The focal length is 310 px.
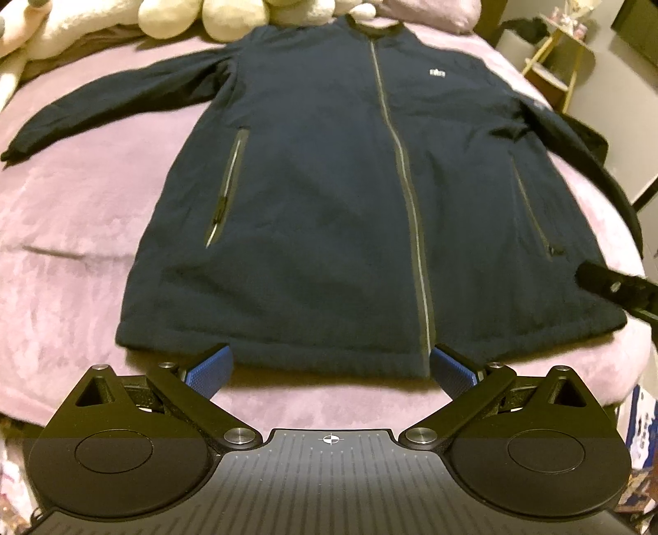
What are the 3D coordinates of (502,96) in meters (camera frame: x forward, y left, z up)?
(0.410, -0.305, 0.309)

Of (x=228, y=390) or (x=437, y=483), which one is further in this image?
(x=228, y=390)

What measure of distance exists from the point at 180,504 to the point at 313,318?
0.602 ft

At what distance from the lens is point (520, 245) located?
272mm

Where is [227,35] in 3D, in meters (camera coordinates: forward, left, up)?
(0.485, 0.222, 0.510)

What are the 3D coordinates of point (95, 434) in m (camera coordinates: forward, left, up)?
(0.048, 0.055, -0.038)

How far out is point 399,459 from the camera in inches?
2.11

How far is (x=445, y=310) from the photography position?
24.3 centimetres

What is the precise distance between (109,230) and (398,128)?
0.36 meters

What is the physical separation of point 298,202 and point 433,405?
0.679 feet

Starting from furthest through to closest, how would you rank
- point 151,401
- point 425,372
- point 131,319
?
point 425,372
point 131,319
point 151,401

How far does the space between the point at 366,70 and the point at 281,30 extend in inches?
8.28

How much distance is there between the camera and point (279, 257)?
23.1cm

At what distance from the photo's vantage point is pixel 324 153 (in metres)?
0.30

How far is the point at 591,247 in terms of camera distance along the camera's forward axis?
0.28 metres

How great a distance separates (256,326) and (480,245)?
0.21 meters

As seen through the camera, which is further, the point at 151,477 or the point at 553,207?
the point at 553,207

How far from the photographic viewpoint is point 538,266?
0.864 feet

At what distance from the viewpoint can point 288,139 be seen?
303 mm

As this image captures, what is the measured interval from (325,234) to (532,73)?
241.1cm

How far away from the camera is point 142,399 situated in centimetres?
7.9

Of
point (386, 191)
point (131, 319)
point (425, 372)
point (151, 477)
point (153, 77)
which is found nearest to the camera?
point (151, 477)
